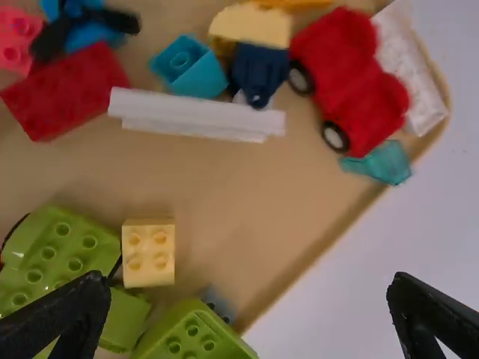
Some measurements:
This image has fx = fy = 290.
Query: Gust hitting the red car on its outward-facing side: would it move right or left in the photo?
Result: left
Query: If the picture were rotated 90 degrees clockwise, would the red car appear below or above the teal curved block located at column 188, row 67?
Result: below
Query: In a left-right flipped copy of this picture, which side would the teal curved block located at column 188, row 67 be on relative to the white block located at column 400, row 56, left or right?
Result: right
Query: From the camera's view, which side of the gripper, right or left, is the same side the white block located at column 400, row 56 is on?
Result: right
